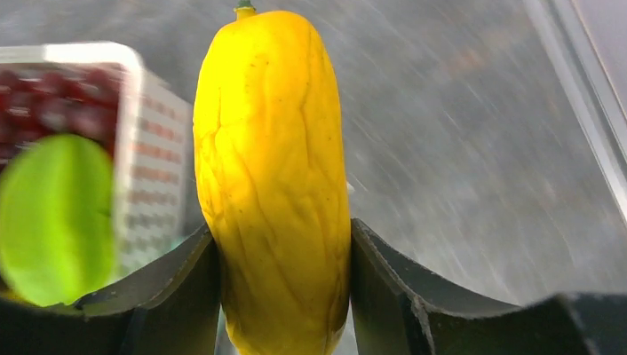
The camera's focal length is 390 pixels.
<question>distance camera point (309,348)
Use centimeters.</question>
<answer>Maybe 11.8 cm.</answer>
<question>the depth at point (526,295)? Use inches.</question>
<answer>Its depth is about 9.7 in.</answer>
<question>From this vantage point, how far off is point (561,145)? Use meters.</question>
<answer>0.253 m, roughly.</answer>
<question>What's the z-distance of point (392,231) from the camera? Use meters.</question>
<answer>Close to 0.266 m.</answer>
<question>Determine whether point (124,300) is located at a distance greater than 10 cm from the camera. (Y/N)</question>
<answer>N</answer>
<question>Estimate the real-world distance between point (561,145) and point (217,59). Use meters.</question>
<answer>I get 0.235 m.</answer>
